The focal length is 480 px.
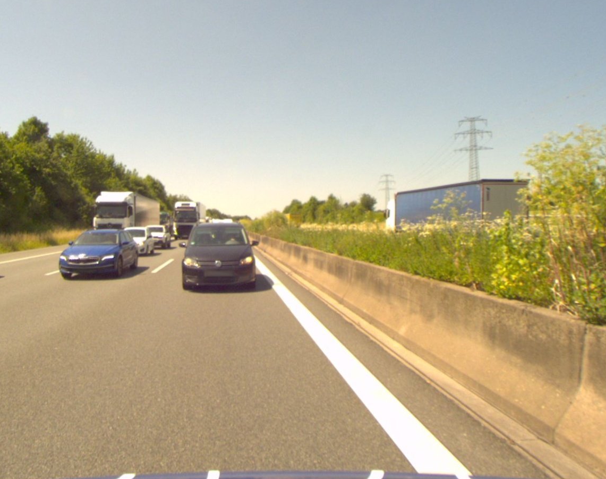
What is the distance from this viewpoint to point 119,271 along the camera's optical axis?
13870mm

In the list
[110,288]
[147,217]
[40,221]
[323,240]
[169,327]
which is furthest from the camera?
[40,221]

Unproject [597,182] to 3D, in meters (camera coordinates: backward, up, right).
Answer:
(-3.94, 0.41, 2.03)

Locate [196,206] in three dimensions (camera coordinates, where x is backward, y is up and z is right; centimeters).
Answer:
(-4835, 339, -1141)

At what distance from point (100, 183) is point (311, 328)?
69774 mm

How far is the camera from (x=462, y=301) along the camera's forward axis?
5.76 metres

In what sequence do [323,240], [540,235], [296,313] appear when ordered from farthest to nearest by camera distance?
[323,240], [296,313], [540,235]

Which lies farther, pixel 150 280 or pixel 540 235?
pixel 150 280

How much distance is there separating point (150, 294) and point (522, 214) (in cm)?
888

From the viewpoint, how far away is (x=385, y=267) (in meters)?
8.28

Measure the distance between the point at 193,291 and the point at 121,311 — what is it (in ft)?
7.40

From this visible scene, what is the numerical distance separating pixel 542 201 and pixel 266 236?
26.9 metres

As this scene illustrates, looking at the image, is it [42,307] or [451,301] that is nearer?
[451,301]

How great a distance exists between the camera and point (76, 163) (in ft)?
213

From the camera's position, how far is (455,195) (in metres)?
31.7

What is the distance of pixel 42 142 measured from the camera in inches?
1965

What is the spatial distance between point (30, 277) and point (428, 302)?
13564 millimetres

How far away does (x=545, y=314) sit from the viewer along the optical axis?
4.34 meters

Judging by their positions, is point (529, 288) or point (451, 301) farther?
point (451, 301)

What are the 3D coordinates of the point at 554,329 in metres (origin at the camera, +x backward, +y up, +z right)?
(-4.19, -0.69, 1.86)

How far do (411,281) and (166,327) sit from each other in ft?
12.6

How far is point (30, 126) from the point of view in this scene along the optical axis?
54456mm

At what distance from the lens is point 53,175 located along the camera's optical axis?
168ft
